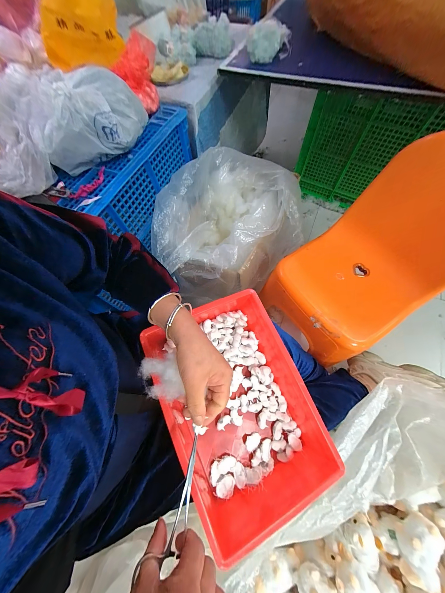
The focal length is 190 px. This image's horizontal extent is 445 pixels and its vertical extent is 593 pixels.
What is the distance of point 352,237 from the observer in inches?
23.09

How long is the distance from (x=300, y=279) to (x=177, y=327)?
1.365ft

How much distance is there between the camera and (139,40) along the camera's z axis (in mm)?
488

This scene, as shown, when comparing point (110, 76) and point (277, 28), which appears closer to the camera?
point (110, 76)

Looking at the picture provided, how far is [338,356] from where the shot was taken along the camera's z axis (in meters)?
0.527

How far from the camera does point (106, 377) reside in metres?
0.286

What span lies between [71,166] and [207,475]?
0.708 metres

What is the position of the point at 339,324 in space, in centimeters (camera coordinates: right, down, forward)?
(30.0, 7.1, 49.7)

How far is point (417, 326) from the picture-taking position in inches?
31.72

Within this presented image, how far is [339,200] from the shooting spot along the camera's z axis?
1052 millimetres

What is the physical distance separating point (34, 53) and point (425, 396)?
1384 mm

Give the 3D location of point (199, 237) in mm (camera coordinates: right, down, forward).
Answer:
(-79, -204, 669)

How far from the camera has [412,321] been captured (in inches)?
32.12

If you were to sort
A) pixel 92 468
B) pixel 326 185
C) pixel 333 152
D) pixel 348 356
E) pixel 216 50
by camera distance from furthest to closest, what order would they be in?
pixel 326 185
pixel 333 152
pixel 216 50
pixel 348 356
pixel 92 468

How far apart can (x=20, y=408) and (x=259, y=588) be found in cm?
71.8

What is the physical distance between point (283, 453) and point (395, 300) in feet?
1.608

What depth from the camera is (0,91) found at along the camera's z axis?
40.3 cm

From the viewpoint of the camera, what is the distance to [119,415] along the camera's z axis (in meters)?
0.306

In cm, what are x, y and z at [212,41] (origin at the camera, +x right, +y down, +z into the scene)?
(-3.1, -79.3, 60.2)

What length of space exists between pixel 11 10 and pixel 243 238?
3.073 ft

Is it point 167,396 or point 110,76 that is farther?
point 110,76

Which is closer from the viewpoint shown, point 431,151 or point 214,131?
point 431,151

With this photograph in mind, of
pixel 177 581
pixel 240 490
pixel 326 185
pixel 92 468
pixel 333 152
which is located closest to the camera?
pixel 177 581
